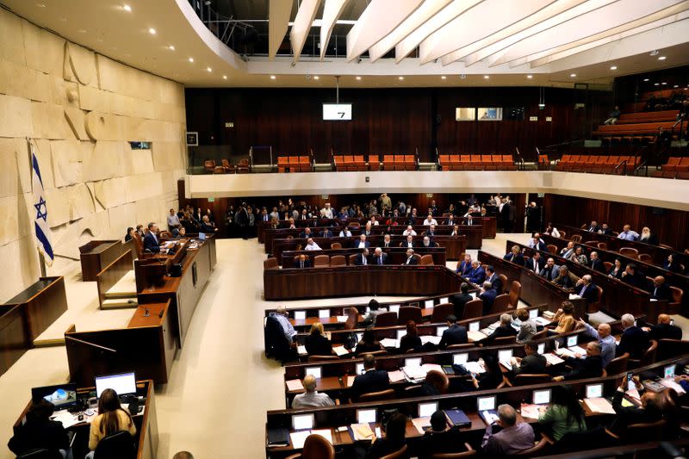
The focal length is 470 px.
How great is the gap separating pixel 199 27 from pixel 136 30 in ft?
4.77

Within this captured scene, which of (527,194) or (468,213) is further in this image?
(527,194)

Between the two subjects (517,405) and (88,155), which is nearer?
(517,405)

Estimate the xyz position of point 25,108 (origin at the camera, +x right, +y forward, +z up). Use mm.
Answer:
(-6275, 9211, 2388)

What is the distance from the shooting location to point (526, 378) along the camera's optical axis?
17.5 feet

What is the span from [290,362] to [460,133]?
57.4 feet

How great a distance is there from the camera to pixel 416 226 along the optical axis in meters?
15.4

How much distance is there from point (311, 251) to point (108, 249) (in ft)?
16.0

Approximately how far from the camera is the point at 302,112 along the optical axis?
21688 millimetres

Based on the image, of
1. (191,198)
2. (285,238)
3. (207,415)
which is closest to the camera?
(207,415)

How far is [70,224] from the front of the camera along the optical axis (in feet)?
36.0

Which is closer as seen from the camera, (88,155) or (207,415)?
(207,415)

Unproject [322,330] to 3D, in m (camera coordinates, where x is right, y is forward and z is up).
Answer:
(-0.30, 6.41, -1.38)

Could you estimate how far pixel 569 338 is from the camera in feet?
21.4

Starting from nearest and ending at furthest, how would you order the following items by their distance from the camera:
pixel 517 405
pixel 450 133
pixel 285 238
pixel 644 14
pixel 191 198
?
pixel 517 405 → pixel 644 14 → pixel 285 238 → pixel 191 198 → pixel 450 133

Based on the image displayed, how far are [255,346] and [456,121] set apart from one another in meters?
17.1

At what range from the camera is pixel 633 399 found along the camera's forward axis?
505cm

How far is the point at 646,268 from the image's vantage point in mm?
10148

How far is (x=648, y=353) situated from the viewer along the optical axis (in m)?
6.17

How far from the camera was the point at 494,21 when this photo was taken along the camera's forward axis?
948 centimetres

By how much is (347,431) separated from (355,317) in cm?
306

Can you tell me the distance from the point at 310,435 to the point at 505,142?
2080 cm

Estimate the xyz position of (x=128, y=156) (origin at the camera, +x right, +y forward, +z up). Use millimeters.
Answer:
(-6625, 14383, 2248)
